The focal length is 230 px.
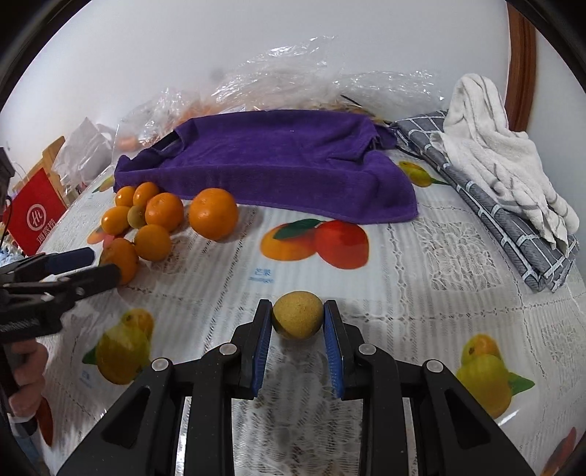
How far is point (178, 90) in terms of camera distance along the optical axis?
34.9cm

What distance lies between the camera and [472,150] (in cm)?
18.9

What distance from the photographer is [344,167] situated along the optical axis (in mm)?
232

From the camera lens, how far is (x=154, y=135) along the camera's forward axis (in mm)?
345

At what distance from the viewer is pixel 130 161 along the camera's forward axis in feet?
0.79

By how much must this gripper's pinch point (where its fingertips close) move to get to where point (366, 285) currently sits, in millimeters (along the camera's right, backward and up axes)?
(45, -16, 13)

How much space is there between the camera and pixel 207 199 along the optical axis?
0.528 ft

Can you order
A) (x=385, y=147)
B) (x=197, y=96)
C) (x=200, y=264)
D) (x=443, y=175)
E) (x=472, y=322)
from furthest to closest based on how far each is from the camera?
(x=197, y=96) → (x=385, y=147) → (x=443, y=175) → (x=200, y=264) → (x=472, y=322)

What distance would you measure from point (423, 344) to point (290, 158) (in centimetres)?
23.7

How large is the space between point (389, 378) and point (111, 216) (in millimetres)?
274

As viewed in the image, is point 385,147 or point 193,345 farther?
point 385,147

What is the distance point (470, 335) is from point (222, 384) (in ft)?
0.49

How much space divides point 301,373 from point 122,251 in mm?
161

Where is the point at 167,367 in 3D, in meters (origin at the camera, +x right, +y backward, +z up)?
(-0.047, -0.064, -0.043)

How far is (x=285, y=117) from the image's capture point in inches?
12.69

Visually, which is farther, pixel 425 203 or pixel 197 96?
pixel 197 96

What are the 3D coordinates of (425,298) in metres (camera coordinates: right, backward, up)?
(0.088, -0.134, -0.033)

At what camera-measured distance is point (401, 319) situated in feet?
0.41

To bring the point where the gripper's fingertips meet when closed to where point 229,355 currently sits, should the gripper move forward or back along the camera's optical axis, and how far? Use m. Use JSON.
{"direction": "back", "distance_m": 0.056}

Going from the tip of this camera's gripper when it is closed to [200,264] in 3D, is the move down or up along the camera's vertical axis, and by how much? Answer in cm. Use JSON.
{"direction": "up", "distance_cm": 2.5}

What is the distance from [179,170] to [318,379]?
223 mm

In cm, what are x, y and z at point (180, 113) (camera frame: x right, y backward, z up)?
(-23.3, -34.5, 27.1)

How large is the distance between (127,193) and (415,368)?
30.4 centimetres

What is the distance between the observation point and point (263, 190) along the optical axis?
196mm

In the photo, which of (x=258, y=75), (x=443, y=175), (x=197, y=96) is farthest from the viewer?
(x=197, y=96)

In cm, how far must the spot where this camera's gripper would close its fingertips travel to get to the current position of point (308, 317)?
2.4

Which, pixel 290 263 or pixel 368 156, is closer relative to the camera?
pixel 290 263
